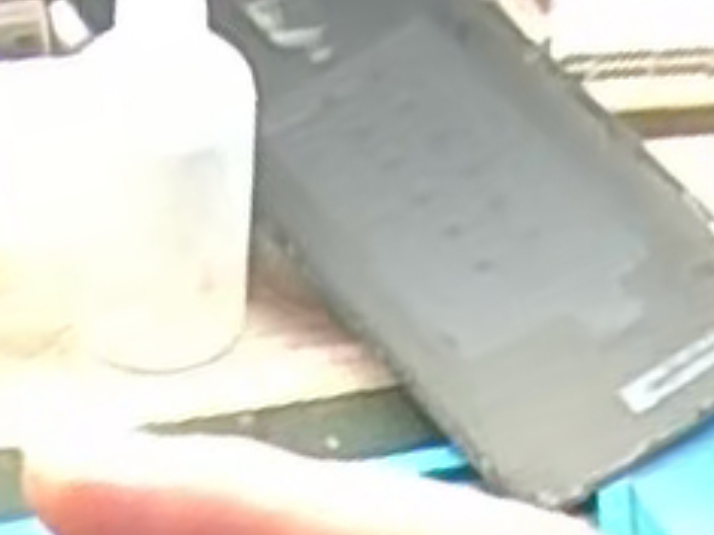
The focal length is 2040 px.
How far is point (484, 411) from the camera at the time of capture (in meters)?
0.378

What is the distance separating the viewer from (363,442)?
38.4cm

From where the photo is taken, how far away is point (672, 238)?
0.404 meters

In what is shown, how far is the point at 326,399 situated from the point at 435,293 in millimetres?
30

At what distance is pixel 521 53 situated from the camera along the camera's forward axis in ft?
1.403

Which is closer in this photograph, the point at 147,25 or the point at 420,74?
the point at 147,25

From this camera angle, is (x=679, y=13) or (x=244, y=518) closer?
(x=244, y=518)

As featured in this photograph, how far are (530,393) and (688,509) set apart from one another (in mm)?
36

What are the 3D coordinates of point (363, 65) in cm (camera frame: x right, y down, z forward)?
(0.1, -4.2, 42.7)

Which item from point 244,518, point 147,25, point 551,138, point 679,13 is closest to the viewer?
point 244,518

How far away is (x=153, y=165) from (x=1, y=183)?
0.028 m

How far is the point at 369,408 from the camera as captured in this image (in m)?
0.386

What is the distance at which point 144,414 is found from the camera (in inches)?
15.36

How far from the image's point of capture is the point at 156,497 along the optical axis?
0.171m

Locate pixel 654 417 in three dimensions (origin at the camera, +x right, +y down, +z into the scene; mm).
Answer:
(55, 28, 381)

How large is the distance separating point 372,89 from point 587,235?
0.182ft

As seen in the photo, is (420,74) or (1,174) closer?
(1,174)

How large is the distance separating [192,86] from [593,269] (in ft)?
0.284

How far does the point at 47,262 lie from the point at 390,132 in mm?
78

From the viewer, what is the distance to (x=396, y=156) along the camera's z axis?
41.3 centimetres

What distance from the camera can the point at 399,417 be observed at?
38.4 centimetres

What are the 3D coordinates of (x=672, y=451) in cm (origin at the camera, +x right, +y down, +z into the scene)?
(5.8, 3.4, 38.0)

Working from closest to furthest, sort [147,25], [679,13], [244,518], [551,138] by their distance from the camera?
1. [244,518]
2. [147,25]
3. [551,138]
4. [679,13]
